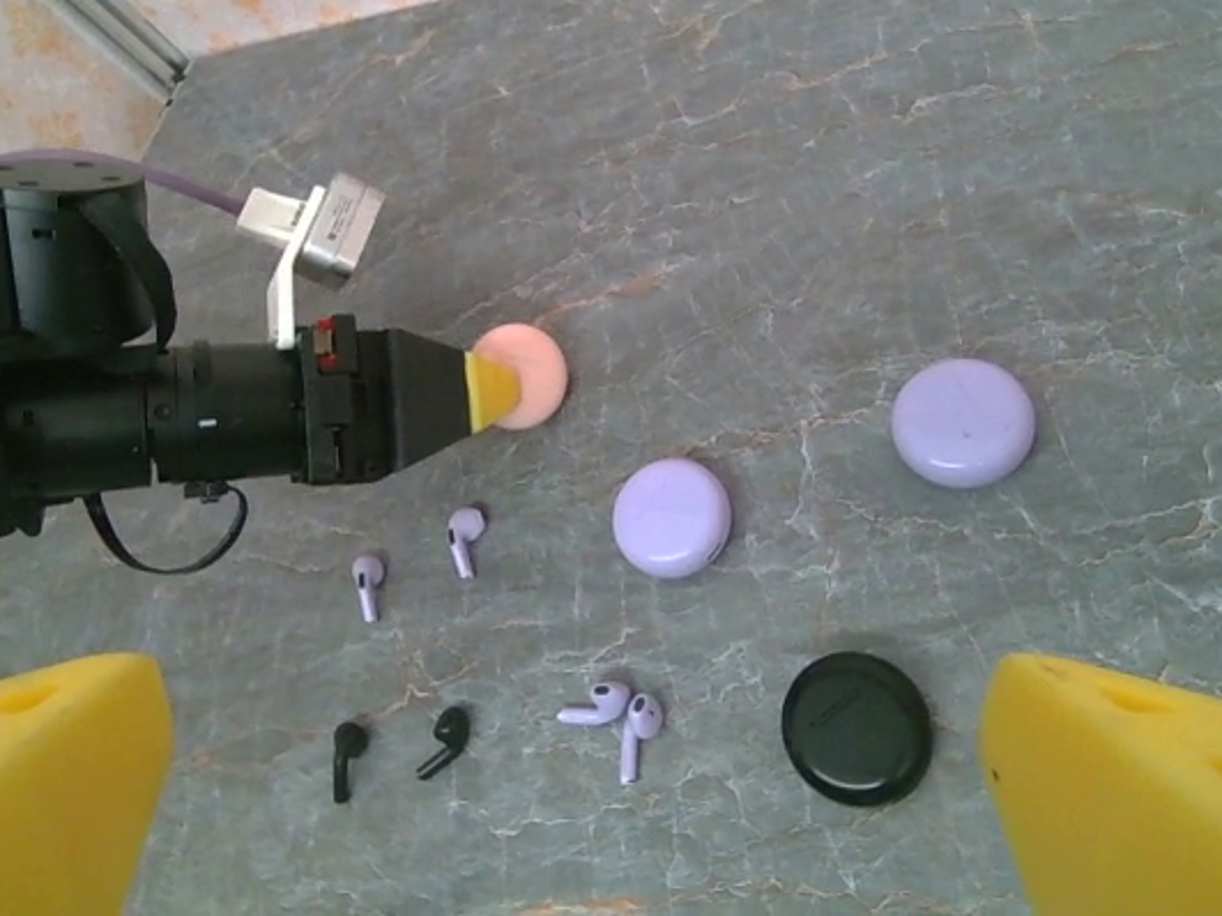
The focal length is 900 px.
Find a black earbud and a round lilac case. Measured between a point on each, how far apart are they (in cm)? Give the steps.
Black earbud: pixel (452, 730), depth ≈ 37.4 cm
Round lilac case: pixel (670, 512), depth ≈ 36.2 cm
Gap in the image plane ≈ 13.0 cm
Depth gap = 37.4 - 36.2 = 1.2 cm
Distance = √(gap in the image plane² + depth gap²) = √(13.0² + 1.2²) = 13.1 cm
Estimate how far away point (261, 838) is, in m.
0.40
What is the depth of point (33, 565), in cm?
57.0
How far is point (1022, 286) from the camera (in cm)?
35.9
